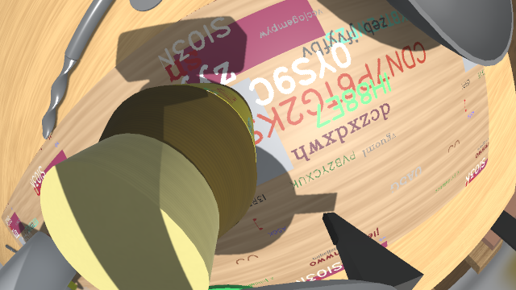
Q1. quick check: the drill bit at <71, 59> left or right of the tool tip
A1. Left!

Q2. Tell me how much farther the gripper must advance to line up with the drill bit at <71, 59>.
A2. About 0.9 centimetres, forward only.

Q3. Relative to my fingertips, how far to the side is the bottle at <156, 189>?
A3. That's 2.0 centimetres left.

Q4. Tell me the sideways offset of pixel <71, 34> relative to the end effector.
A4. 13.6 centimetres left to line up with pixel <71, 34>.

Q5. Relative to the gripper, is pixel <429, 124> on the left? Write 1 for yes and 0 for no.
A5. 0

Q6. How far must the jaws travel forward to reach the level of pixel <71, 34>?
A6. Roughly 2.2 centimetres ahead of the tips.

